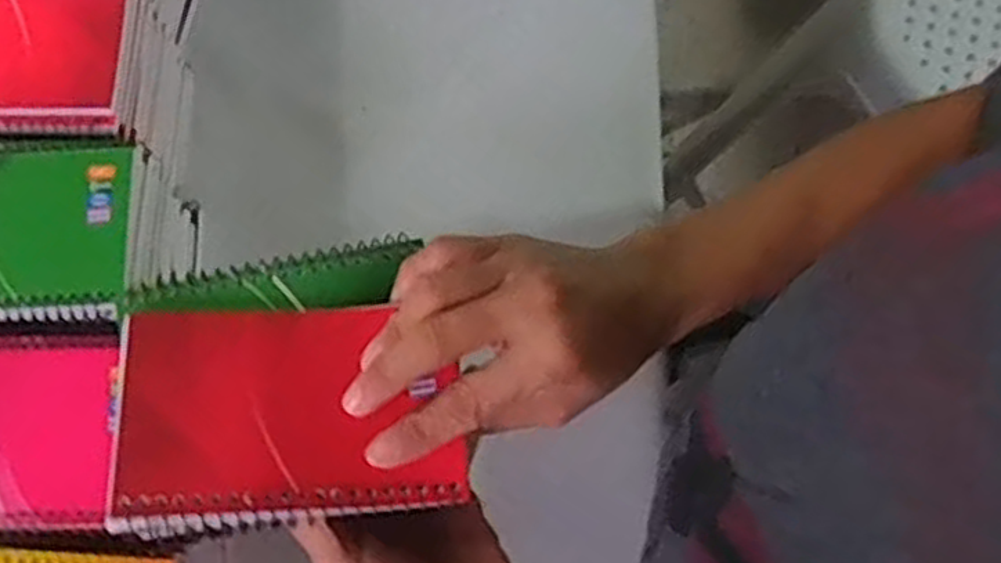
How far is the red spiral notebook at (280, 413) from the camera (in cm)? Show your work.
Endpoints: (114, 453), (472, 443)
True span ≈ 14.0 cm
Apparent span = sqrt((472 - 114)^2 + (453 - 443)^2) = 358 px
Focal length ≈ 910 px
Depth = focal length * true span / apparent span = 910 * 14.0 / 358 = 35.6 cm
